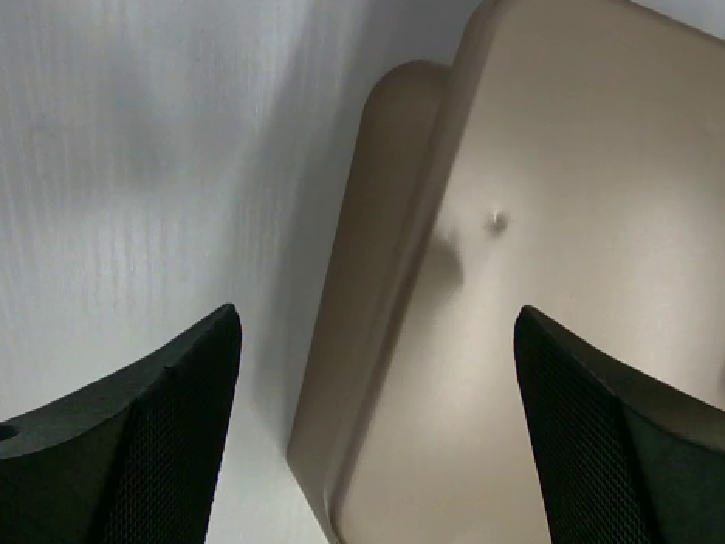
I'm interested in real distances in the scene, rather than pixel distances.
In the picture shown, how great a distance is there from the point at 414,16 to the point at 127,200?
0.362ft

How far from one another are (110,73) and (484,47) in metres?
0.102

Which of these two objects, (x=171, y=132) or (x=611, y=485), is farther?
(x=171, y=132)

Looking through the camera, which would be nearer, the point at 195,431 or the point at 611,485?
the point at 611,485

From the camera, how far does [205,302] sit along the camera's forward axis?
0.691 ft

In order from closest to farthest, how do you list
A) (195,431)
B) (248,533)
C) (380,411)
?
1. (195,431)
2. (380,411)
3. (248,533)

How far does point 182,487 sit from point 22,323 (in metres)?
0.106

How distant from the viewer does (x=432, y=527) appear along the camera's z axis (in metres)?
0.193

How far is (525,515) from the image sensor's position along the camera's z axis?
201mm

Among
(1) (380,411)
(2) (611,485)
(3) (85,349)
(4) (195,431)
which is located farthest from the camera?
(3) (85,349)

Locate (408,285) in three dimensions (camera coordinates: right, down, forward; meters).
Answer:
(0.013, 0.004, 0.166)

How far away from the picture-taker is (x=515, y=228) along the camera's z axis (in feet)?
0.547

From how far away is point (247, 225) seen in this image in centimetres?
20.6

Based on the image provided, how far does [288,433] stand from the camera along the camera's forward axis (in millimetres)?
251

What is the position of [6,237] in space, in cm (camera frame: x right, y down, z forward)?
(-10.0, -1.0, 17.5)

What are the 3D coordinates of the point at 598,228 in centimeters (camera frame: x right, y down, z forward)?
(6.9, -1.3, 17.3)

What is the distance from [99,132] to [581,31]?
136 mm

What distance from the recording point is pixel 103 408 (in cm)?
9.0

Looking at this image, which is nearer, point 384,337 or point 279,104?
point 384,337

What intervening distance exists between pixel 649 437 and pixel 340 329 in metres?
0.136

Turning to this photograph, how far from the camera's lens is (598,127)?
164 millimetres

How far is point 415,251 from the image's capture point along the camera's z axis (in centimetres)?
16.4

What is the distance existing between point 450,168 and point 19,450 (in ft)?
0.384
